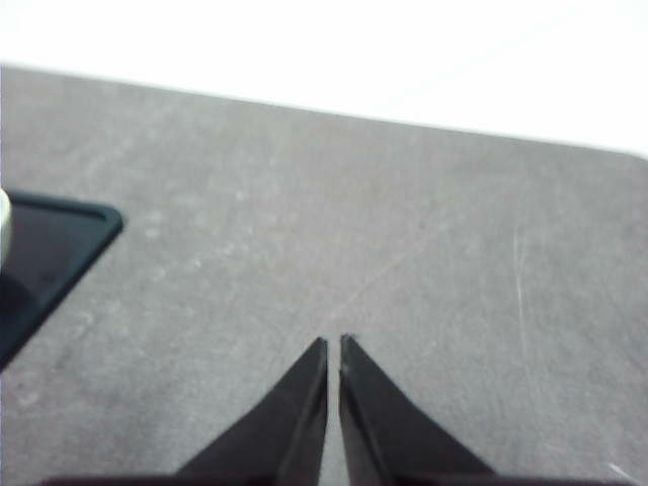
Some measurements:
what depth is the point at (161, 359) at roughly 11.6 inches
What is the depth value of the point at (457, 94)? roughly 26.2 inches
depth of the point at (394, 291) roughly 14.9 inches
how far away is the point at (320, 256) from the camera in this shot roughly 15.9 inches
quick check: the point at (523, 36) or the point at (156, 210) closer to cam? the point at (156, 210)
